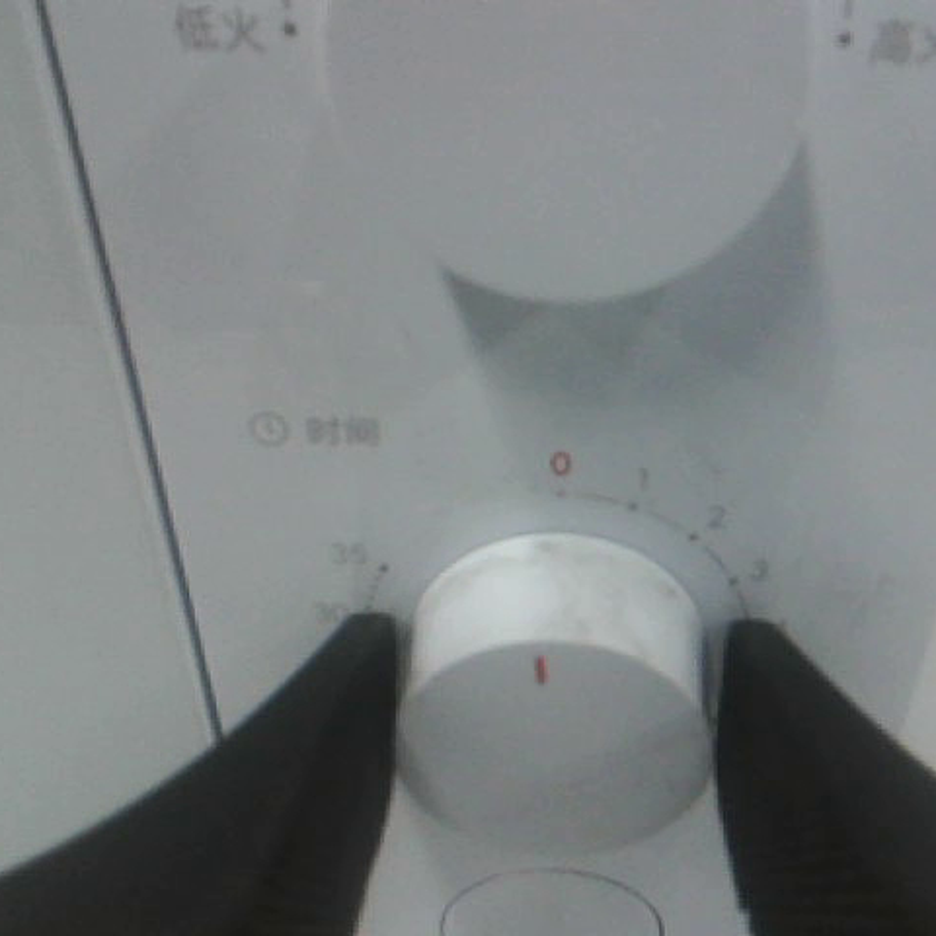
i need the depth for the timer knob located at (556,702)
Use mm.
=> 104
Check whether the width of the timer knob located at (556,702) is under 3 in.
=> yes
